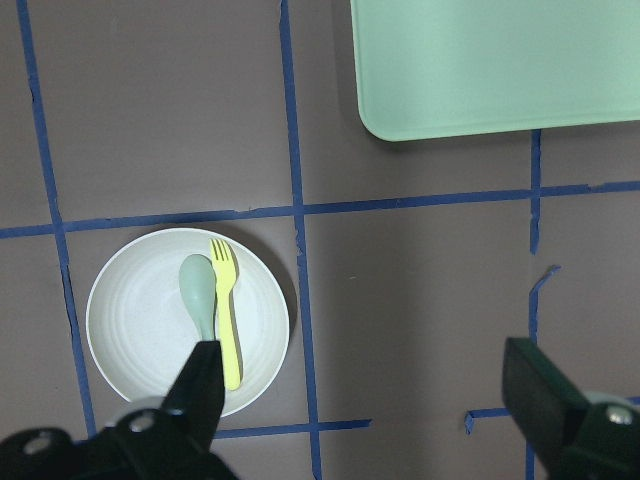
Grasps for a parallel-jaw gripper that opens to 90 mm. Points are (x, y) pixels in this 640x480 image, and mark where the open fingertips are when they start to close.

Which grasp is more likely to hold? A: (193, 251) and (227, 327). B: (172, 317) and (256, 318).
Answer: B

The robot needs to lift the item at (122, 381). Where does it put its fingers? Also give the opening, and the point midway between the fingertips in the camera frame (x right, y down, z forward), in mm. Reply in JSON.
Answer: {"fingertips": [[168, 284], [245, 309]], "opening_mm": 81, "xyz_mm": [-122, 60, 475]}

